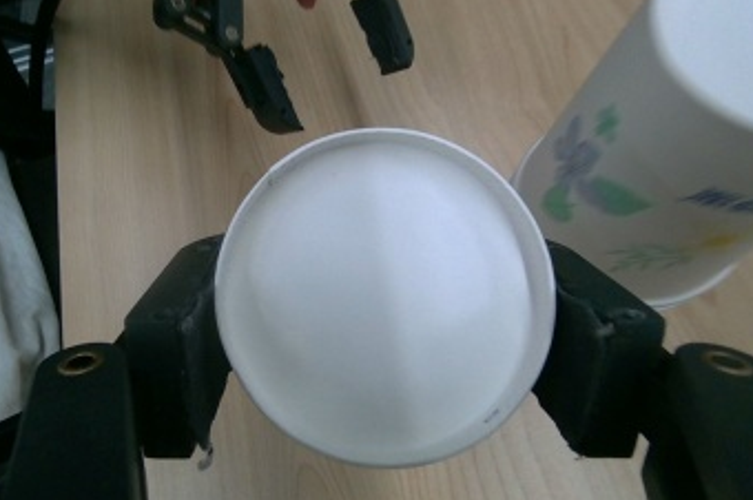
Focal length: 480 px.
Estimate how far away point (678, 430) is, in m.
0.062
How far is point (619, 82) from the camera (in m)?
0.107
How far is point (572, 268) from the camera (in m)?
0.085
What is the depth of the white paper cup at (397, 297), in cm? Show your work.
True size ≈ 5.4 cm
Edge pixels: (215, 297), (552, 297)
Apparent size = 552 - 215 = 337 px
Distance from the camera = focal length × true size / apparent size = 480 × 5.4 / 337 = 7.7 cm
